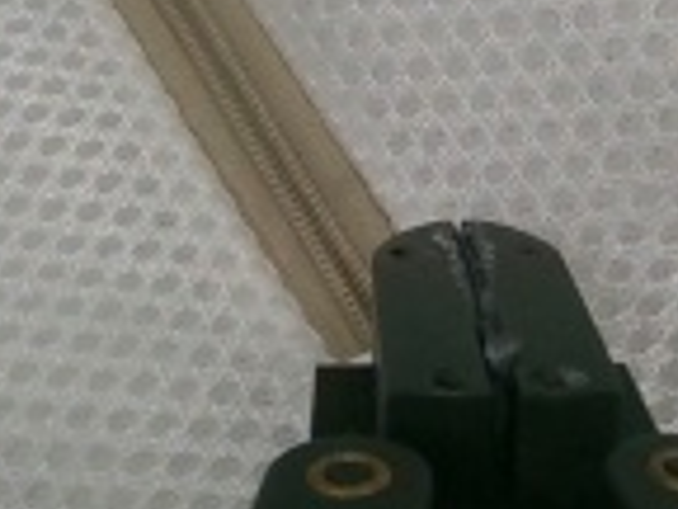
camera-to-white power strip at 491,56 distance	not in frame
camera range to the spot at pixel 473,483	2.9 inches
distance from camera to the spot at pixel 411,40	4.6 inches
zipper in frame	yes
